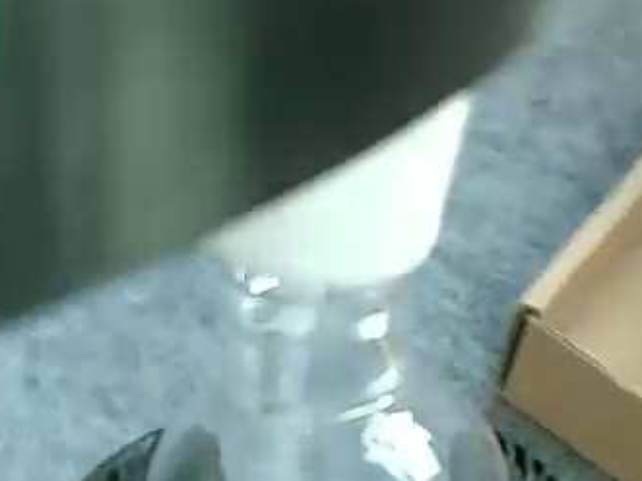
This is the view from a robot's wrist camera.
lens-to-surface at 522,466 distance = 109 millimeters.
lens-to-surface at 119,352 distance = 241 millimeters.
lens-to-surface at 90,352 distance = 241 millimeters.
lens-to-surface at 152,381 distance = 235 millimeters.
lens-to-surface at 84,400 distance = 232 millimeters.
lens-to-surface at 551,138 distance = 292 millimeters.
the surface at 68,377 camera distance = 236 millimeters.
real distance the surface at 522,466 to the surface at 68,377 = 158 millimeters.
